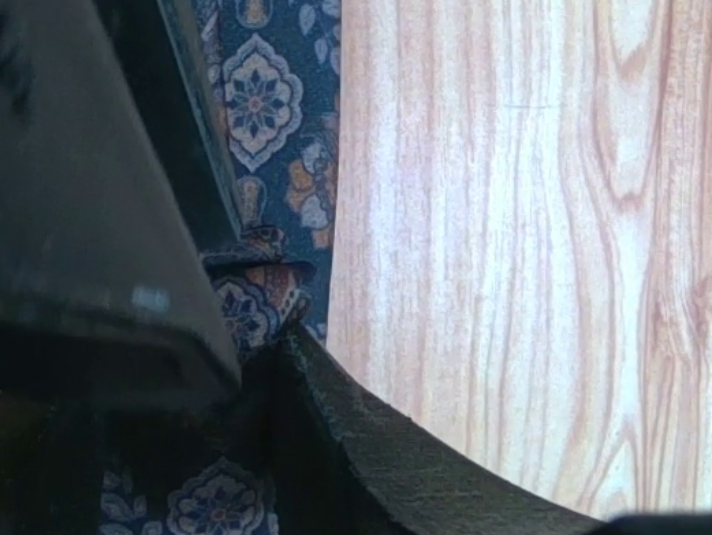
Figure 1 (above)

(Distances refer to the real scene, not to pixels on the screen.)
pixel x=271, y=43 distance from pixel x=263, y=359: 2 inches.
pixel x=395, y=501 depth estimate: 3 inches.
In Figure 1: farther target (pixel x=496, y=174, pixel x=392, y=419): Pixel x=496, y=174.
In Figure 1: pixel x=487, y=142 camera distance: 6 inches.
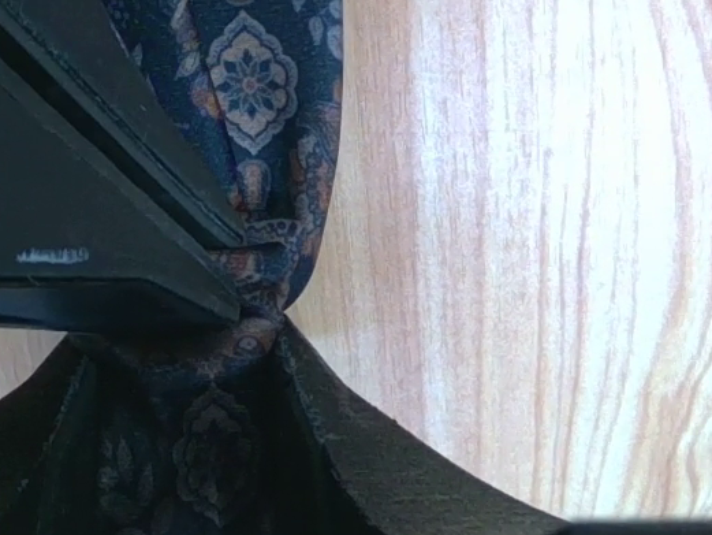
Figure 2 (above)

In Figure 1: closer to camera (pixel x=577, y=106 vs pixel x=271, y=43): Pixel x=271, y=43.
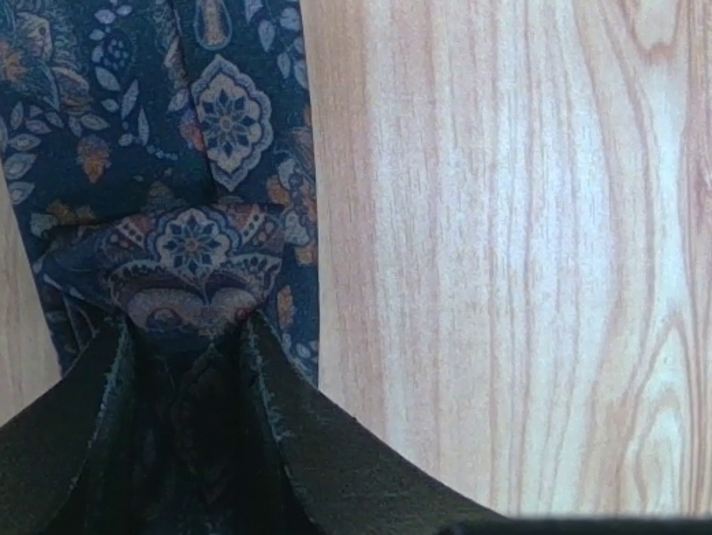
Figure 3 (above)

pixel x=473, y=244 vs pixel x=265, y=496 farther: Pixel x=473, y=244.
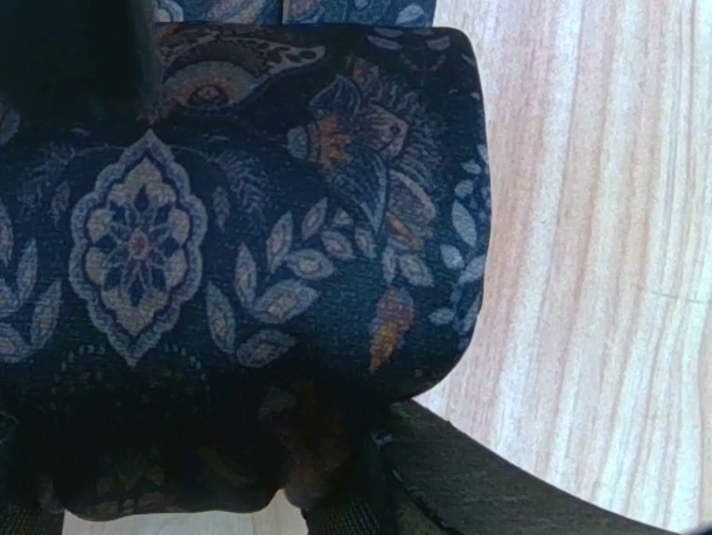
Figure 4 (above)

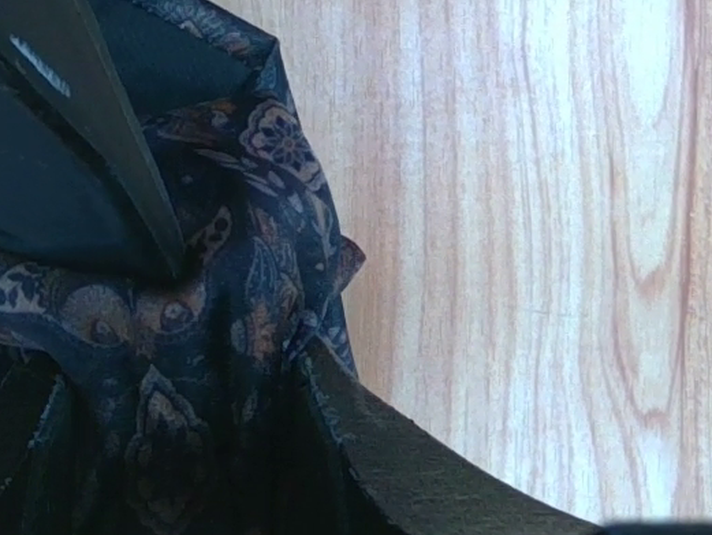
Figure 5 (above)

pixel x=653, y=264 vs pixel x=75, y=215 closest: Pixel x=75, y=215.
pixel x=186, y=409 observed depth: 5 inches.
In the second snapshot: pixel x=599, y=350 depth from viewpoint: 6 inches.
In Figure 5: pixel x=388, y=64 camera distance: 7 inches.
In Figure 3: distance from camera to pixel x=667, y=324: 7 inches.
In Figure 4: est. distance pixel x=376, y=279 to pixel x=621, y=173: 3 inches.
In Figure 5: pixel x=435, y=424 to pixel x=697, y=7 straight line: 4 inches.
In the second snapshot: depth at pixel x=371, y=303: 6 inches.
